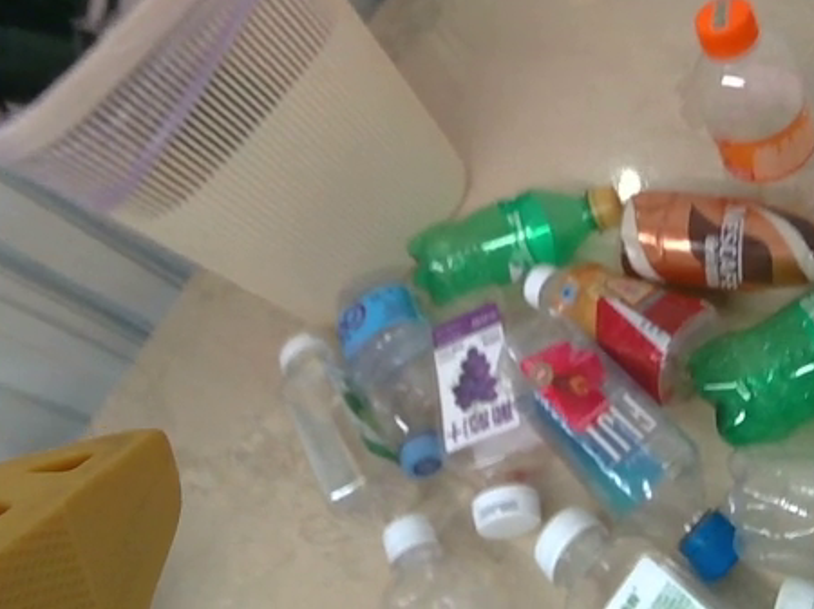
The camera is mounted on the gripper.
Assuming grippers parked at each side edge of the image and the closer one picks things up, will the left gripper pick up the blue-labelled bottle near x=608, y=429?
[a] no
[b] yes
a
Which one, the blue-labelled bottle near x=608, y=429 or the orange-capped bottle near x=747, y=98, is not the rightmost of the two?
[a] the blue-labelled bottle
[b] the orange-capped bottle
a
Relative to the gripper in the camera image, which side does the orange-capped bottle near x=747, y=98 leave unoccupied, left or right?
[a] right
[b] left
b
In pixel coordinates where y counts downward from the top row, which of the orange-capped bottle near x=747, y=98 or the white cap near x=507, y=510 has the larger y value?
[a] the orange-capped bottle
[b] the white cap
b
